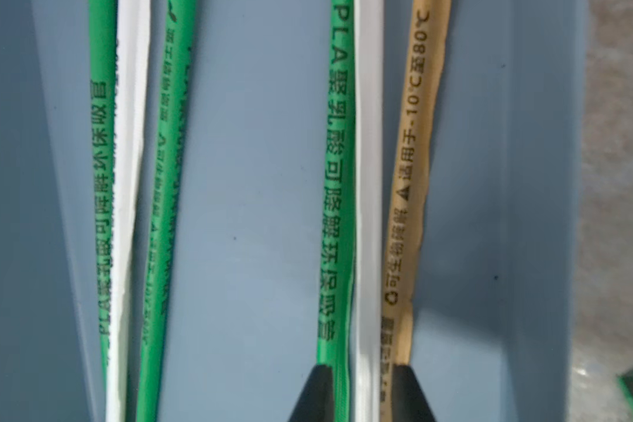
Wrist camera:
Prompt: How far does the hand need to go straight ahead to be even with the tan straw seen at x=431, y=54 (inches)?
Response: 1.7

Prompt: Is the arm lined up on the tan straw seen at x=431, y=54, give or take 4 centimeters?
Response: Nope

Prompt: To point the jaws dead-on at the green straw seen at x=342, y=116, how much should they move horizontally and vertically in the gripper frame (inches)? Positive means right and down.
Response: (-0.4, -2.0)

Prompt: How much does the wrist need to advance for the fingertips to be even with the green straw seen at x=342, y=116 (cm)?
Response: 4.0

